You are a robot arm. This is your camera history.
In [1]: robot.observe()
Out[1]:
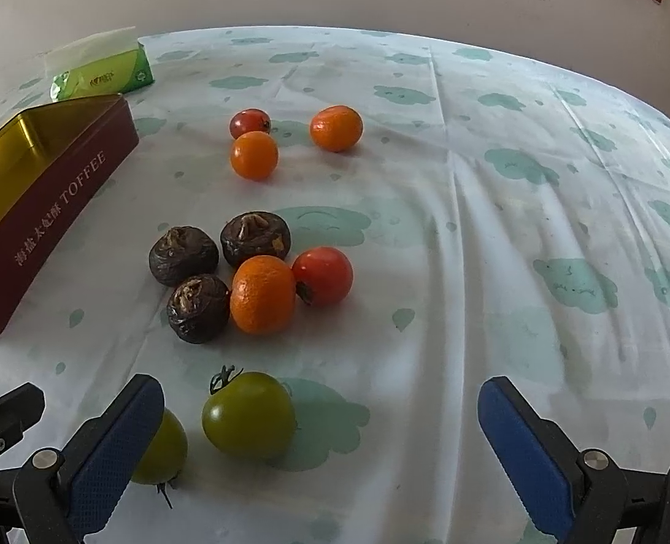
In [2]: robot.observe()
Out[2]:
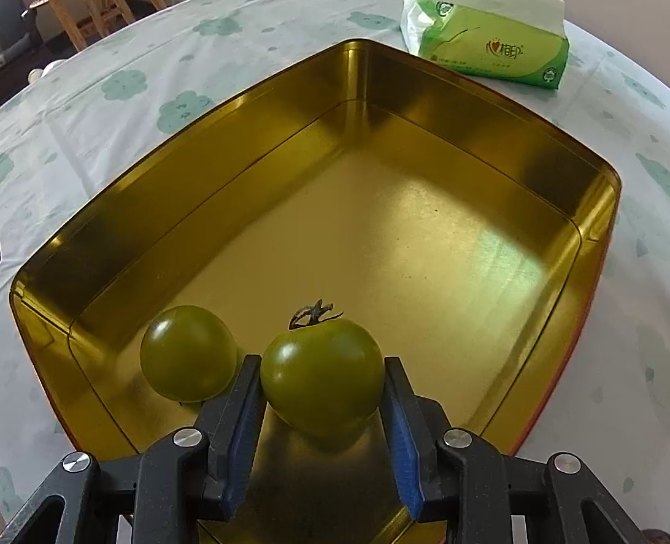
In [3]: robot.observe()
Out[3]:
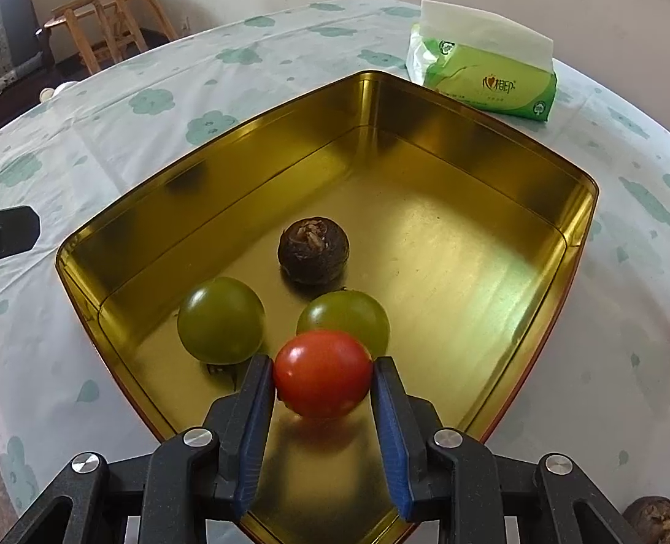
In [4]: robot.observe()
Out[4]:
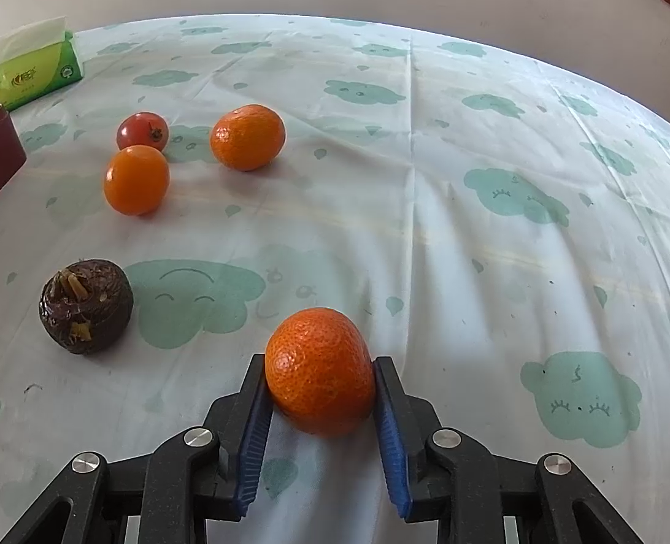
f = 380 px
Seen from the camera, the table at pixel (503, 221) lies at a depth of 0.19 m.
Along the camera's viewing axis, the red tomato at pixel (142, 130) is 0.19 m out.
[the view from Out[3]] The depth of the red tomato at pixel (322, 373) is 0.11 m.
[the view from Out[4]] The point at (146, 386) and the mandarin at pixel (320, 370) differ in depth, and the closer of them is the mandarin at pixel (320, 370).
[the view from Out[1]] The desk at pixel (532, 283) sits 0.21 m from the camera.
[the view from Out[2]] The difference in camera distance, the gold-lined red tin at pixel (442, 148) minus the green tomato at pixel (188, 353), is 0.09 m.
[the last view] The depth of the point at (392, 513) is 0.10 m.
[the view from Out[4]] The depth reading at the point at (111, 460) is 0.10 m.
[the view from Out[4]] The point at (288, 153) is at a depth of 0.22 m.
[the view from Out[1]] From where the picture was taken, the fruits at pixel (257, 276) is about 0.16 m away.
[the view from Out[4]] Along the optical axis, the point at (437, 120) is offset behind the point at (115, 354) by 0.13 m.
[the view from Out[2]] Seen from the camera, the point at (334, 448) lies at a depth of 0.13 m.
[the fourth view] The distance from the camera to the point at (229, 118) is 0.19 m.
